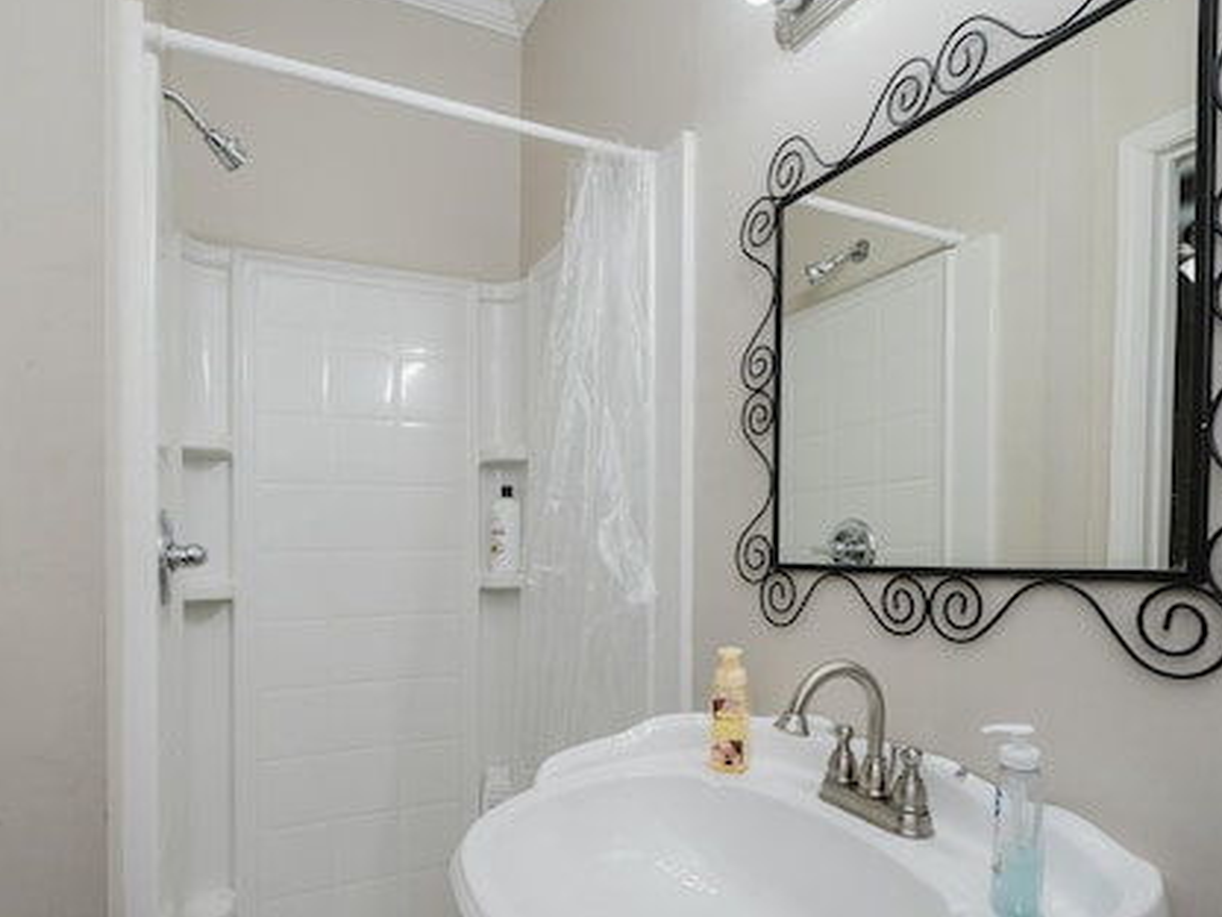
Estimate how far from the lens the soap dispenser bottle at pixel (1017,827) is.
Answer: 0.79 m
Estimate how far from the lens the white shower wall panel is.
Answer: 1.89 m
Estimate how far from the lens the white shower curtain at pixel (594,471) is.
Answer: 1.49 m
